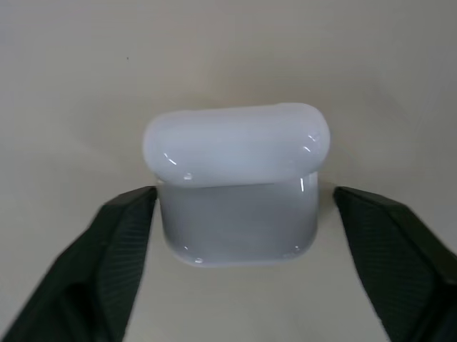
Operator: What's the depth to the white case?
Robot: 8.1 cm
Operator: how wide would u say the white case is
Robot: 5.0 cm
